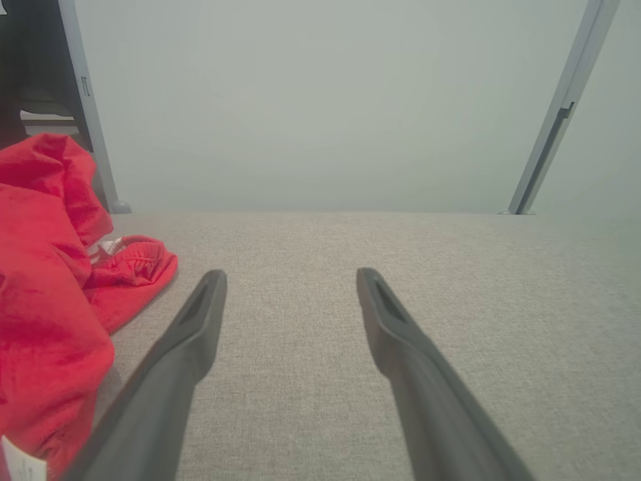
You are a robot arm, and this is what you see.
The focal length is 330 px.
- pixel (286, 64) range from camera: 60.8 cm
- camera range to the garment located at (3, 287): 15.4 cm
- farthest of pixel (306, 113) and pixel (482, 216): Pixel (306, 113)
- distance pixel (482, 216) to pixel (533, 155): 43.2 cm
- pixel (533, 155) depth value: 79.4 cm
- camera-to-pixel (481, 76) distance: 67.9 cm
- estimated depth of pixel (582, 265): 38.4 cm
